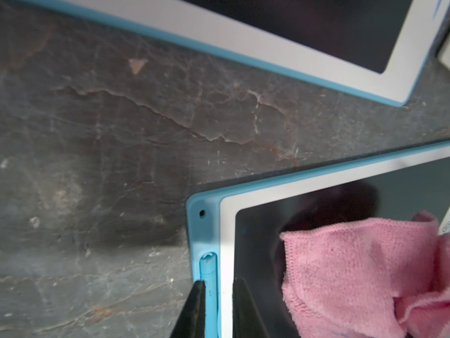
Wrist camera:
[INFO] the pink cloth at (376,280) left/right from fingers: Right: 10.3 cm.
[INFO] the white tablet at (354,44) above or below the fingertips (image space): Above.
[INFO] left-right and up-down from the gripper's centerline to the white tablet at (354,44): Right: 6.5 cm, up: 9.6 cm.
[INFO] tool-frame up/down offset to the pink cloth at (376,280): Down: 2.8 cm.
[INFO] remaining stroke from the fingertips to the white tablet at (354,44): 5.1 cm.
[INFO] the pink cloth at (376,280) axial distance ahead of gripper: 2.8 cm.
